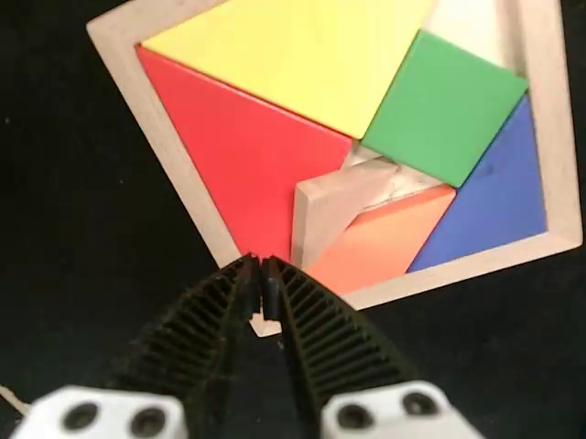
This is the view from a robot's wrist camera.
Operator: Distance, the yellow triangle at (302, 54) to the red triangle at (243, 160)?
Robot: roughly 3.6 cm
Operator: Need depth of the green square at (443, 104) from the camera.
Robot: roughly 12.2 cm
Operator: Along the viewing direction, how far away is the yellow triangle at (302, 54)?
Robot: roughly 11.7 cm
